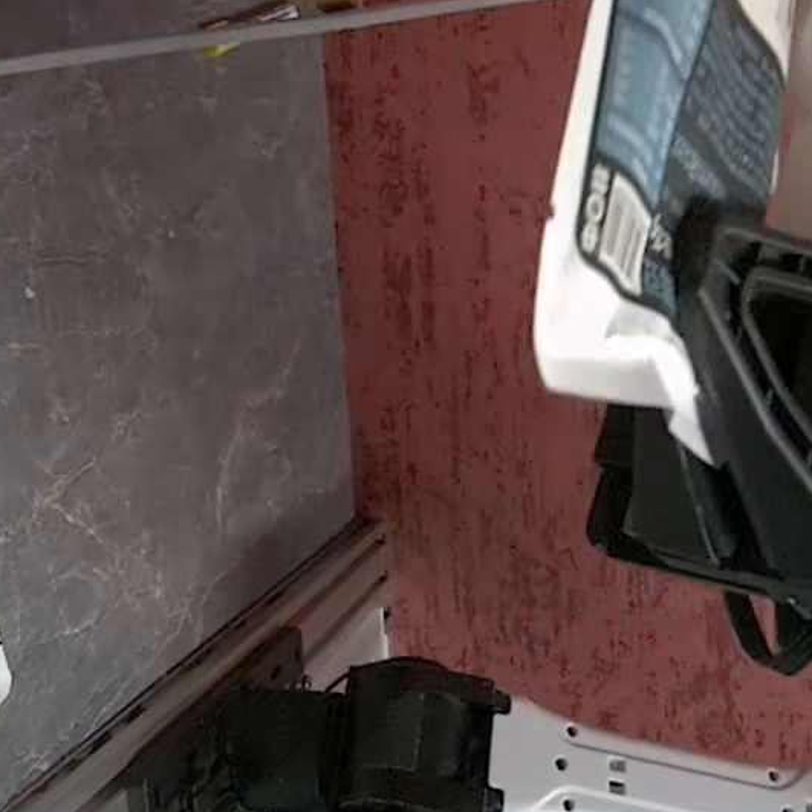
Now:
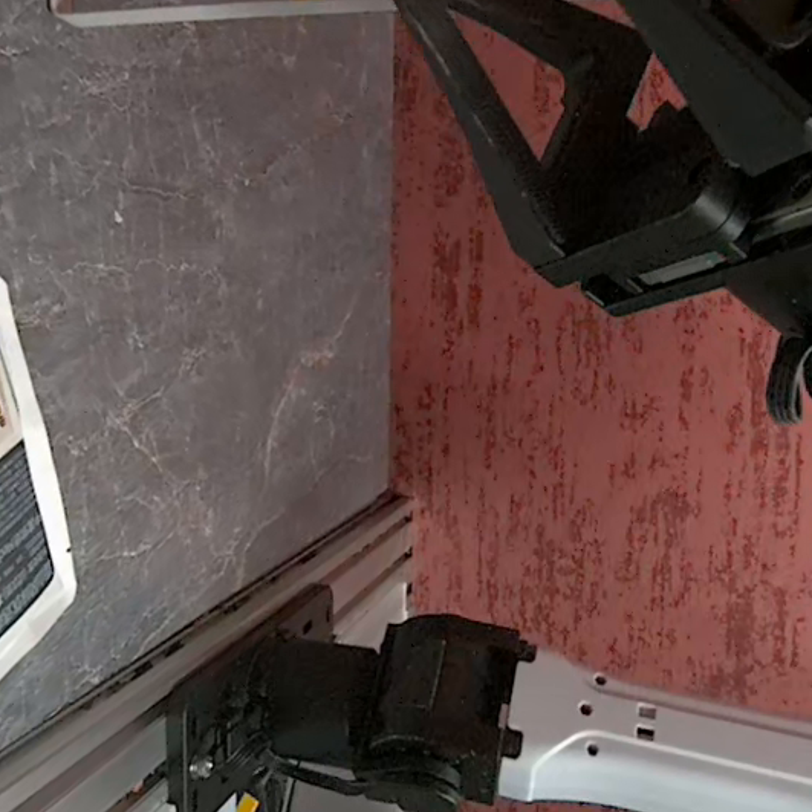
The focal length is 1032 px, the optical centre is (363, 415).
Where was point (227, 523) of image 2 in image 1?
[179, 581]
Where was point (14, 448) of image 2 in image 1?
out of view
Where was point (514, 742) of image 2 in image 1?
[493, 800]
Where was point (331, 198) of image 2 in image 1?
[267, 234]
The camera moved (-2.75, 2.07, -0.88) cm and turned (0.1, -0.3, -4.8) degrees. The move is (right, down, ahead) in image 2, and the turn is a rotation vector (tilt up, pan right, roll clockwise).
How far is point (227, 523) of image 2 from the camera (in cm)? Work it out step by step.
Same point in image 1: (179, 581)
Lens distortion: small, but non-square pixels can throw off triangulation
Estimated depth ≈ 54.8 cm
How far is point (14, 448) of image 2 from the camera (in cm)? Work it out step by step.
Same point in image 1: out of view, so can't triangulate
Estimated depth ≈ 36.0 cm
